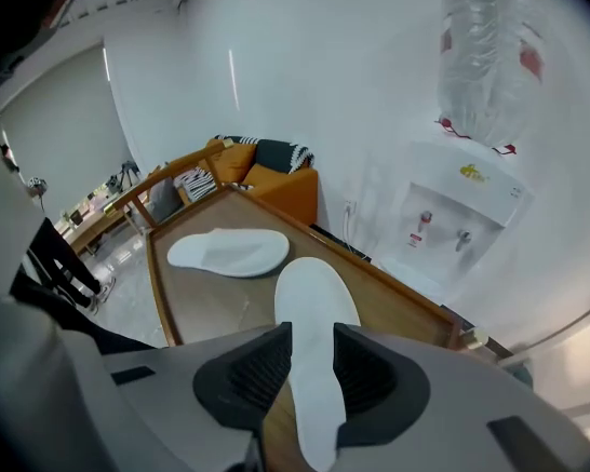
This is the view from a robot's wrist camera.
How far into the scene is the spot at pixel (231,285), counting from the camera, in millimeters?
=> It's about 256 millimeters away.
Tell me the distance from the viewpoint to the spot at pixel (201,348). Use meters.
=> Approximately 0.066 meters.
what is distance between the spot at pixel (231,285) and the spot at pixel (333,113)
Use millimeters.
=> Somewhere around 821 millimeters.
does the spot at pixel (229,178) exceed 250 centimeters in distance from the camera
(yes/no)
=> No.
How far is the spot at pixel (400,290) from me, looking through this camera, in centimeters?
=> It's about 19.4 centimeters away.
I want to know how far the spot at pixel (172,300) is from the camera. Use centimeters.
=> It's 24.4 centimeters away.
